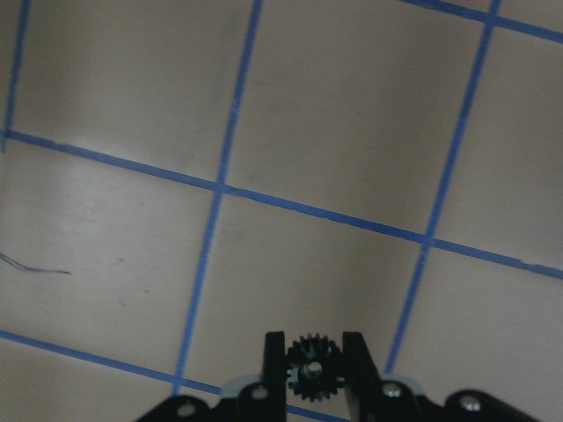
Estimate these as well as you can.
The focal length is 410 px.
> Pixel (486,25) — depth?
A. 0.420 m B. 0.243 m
A
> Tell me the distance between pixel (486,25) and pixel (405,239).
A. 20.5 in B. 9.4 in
B
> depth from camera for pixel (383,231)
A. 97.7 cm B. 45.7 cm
B
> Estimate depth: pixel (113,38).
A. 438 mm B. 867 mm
A
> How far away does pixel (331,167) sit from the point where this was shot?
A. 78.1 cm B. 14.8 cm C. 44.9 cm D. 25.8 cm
C
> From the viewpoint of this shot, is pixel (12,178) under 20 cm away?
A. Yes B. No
B
